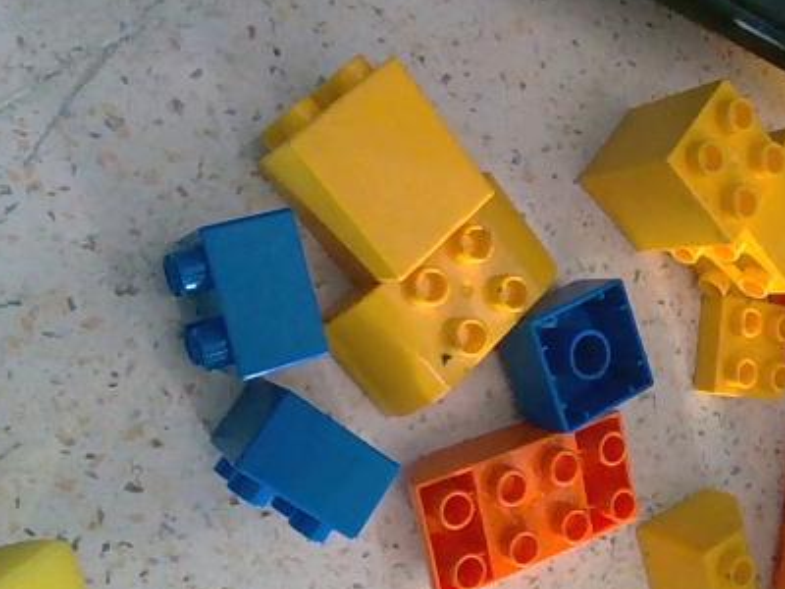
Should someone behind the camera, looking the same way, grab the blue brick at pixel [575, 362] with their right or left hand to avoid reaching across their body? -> right
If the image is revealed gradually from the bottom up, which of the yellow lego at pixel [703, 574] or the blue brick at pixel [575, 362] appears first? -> the yellow lego
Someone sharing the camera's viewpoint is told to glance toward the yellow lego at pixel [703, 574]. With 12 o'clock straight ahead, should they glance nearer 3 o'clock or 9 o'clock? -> 3 o'clock
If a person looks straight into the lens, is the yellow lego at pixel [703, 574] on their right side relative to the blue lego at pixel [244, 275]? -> no
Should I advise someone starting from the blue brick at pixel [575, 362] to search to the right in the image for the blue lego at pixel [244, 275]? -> no
